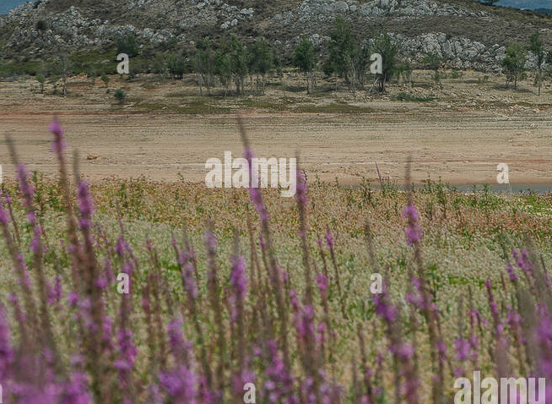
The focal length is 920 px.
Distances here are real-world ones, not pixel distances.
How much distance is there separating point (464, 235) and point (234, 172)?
2152cm

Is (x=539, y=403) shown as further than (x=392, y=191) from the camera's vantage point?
No

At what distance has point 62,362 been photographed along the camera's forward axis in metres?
6.51

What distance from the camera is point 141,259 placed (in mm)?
15145

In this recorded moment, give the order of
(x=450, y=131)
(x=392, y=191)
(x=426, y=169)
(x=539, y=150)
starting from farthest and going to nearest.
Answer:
(x=450, y=131) → (x=539, y=150) → (x=426, y=169) → (x=392, y=191)

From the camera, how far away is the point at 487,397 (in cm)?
871

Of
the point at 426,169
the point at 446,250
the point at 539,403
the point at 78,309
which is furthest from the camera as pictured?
the point at 426,169

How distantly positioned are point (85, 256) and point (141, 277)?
425 centimetres

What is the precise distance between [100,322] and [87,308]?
39 cm

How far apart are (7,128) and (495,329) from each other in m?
64.4

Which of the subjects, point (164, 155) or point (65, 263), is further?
point (164, 155)

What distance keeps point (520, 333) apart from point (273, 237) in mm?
10715

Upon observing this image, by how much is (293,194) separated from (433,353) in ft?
74.4

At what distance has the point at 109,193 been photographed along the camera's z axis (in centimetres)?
2808

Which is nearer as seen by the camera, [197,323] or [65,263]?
[197,323]

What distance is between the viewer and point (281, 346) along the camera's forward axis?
870 cm

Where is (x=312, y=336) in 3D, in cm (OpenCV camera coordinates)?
(29, 107, 737)

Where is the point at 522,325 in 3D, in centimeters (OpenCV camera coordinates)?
(245, 123, 926)

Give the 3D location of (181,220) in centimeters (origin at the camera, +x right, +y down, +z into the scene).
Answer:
(-228, 44, 2238)

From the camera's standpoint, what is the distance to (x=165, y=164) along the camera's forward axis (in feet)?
157

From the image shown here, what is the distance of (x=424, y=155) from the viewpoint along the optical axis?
178 feet

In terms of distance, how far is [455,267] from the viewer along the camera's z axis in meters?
17.9

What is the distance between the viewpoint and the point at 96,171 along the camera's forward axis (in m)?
44.0
